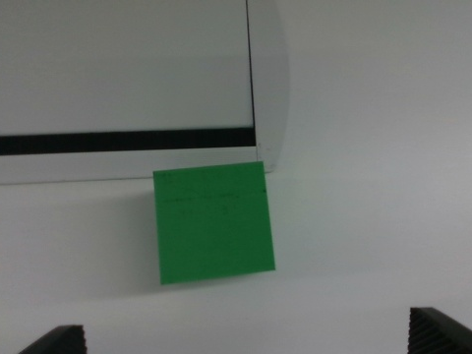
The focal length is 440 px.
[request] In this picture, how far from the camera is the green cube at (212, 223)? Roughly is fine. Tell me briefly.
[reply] Maybe 8 inches.
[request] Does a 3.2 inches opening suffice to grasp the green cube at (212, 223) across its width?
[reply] yes
